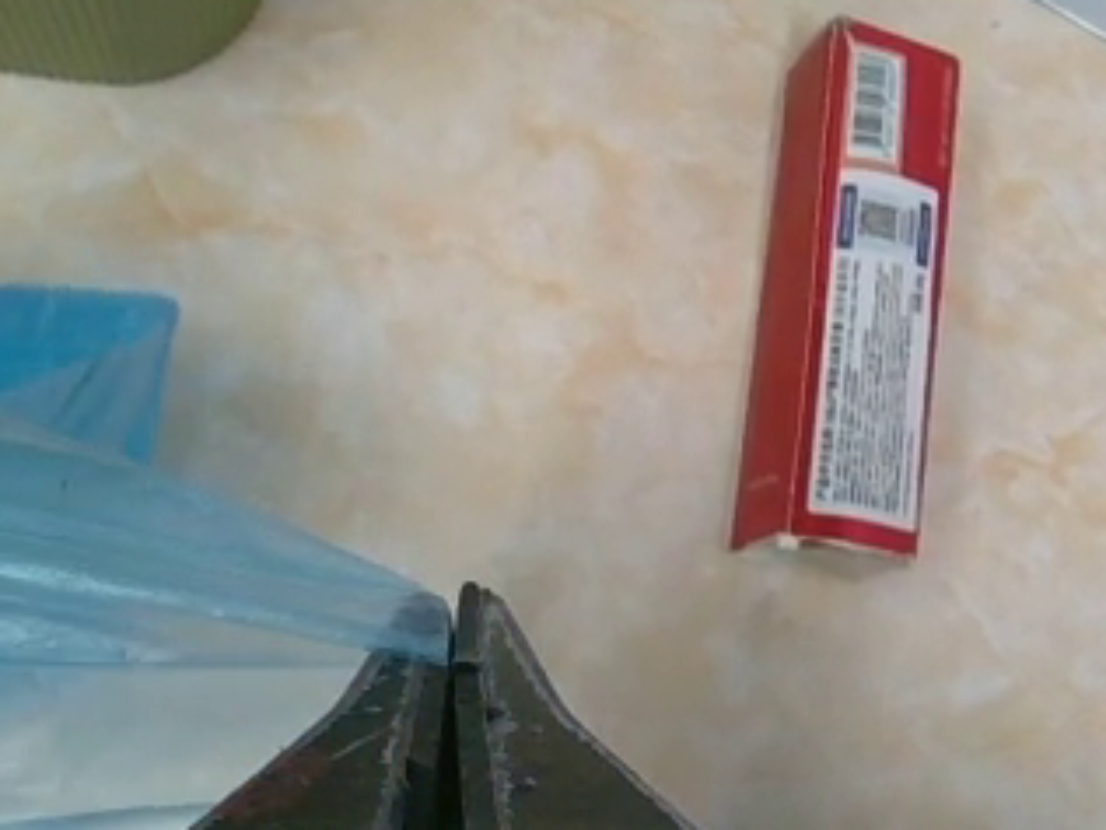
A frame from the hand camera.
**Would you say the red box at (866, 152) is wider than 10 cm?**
no

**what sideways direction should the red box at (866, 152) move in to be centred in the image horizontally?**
left

